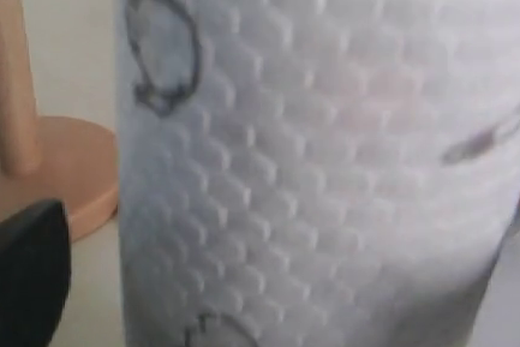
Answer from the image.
how far to the roll seen at (350, 21) from gripper tips in each direction
(in centimeters)
0.4 to the right; 5.5 up; 3.3 back

